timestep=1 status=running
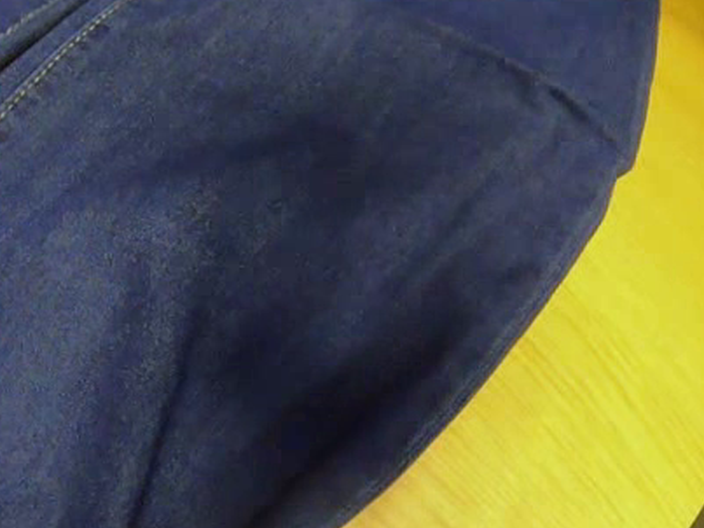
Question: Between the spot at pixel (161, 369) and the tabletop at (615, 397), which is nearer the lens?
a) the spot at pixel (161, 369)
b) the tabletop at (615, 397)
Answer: a

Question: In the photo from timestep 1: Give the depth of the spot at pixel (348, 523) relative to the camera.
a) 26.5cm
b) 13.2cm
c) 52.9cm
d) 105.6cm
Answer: b

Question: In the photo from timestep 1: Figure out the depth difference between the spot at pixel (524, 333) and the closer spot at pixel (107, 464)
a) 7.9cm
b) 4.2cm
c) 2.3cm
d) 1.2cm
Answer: b

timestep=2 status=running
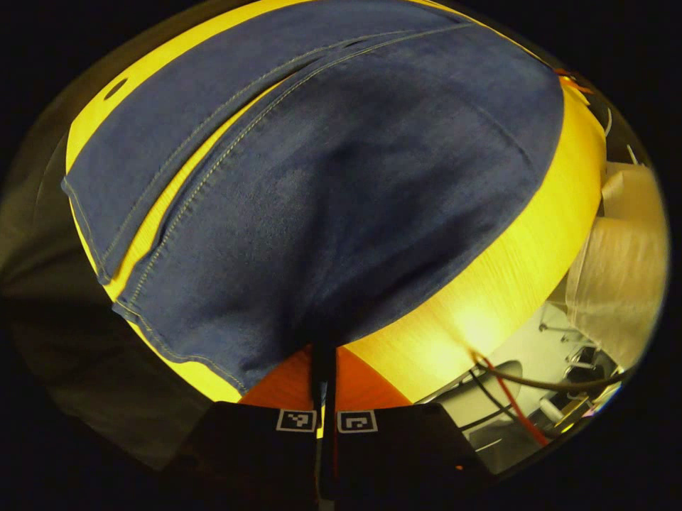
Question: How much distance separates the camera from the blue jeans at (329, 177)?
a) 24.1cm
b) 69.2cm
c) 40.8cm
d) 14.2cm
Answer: d

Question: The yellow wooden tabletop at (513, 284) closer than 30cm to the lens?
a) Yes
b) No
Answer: a

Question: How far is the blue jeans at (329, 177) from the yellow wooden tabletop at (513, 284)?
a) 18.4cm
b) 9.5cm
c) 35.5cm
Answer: a

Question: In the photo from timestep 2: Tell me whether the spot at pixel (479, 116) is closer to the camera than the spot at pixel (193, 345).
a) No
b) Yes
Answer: b

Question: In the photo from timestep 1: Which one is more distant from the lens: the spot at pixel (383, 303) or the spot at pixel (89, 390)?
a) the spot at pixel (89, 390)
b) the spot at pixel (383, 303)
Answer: b

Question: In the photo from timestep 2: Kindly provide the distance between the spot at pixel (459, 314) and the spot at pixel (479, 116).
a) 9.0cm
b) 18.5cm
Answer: b

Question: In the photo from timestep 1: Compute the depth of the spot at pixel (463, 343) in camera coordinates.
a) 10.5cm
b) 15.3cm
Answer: b

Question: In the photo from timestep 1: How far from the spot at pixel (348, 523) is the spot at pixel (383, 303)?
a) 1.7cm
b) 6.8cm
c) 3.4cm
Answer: b

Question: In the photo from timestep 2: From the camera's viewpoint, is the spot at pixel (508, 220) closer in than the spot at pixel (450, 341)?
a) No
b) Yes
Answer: b

